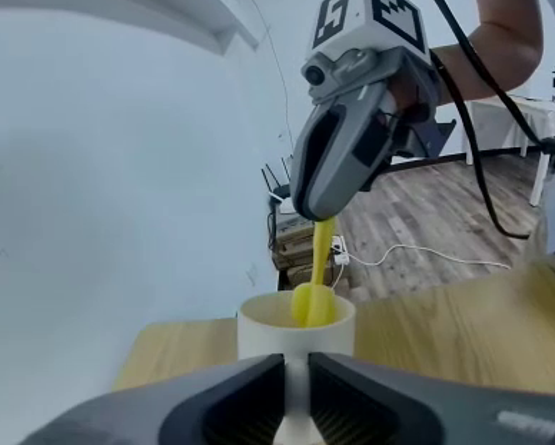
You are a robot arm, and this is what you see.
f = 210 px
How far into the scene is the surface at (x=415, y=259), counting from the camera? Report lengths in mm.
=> Approx. 1358 mm.
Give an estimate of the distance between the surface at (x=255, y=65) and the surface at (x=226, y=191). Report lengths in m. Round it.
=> Approx. 1.13 m.
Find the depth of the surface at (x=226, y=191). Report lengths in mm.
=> Approx. 823 mm.
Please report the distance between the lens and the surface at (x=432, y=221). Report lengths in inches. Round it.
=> Approx. 64 in.
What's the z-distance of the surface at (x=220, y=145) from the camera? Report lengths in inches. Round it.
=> Approx. 33 in.
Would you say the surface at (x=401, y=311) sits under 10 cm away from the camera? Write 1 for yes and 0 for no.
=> 0
